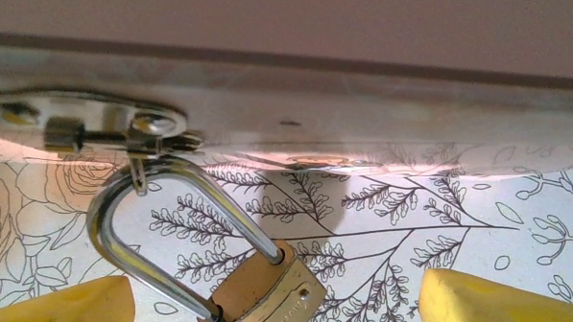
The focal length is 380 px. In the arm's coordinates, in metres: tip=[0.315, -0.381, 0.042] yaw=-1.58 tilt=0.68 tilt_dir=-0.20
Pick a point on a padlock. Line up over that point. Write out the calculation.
Padlock: pixel (264, 301)
Where the gripper would land: (276, 291)
Gap right in the picture ≈ -0.003 m
Gap up in the picture ≈ -0.001 m
Picture right, in the arm's axes = (cos(yaw), sin(yaw)) = (cos(-1.58), sin(-1.58)) = (-0.009, -1.000)
Picture up, in the arm's axes = (-sin(yaw), cos(yaw)) = (1.000, -0.009)
Move = gap right * picture right + gap up * picture up = -0.003 * (-0.009, -1.000) + (-0.001) * (1.000, -0.009) = (-0.001, 0.003) m
Target = tip + move = (0.315, -0.381) + (-0.001, 0.003) = (0.314, -0.378) m
Distance to move = sqrt((-0.001)^2 + 0.003^2) = 0.003 m
Lined up before moving (within 0.02 m)? 0.003 < 0.02, so yes
